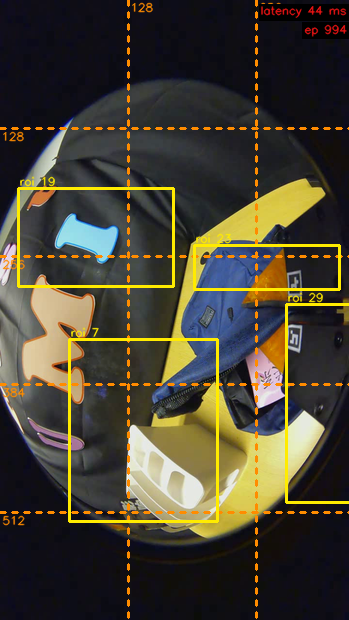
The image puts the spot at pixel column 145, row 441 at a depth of 20.2 centimetres.
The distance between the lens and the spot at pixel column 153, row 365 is 56.8 centimetres.
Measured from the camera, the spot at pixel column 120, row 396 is 47.3 centimetres away.
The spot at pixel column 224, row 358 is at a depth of 11.1 centimetres.
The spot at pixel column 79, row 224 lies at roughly 41.9 centimetres from the camera.
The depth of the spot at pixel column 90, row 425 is 36.8 centimetres.
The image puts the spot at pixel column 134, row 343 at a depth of 53.3 centimetres.
